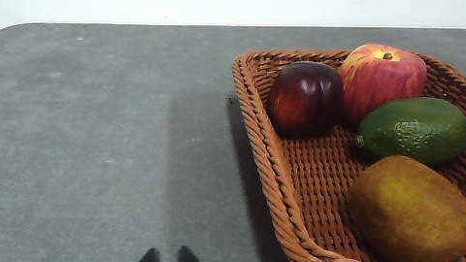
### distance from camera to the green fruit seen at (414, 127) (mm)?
319mm or so.

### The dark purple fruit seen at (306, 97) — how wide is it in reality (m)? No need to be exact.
Around 0.06m across.

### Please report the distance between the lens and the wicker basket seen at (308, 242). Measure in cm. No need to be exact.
The camera is 21cm from the wicker basket seen at (308, 242).

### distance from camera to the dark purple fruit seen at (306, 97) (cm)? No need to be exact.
It's about 36cm away.

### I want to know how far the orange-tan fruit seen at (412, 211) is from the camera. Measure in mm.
It's 246mm away.

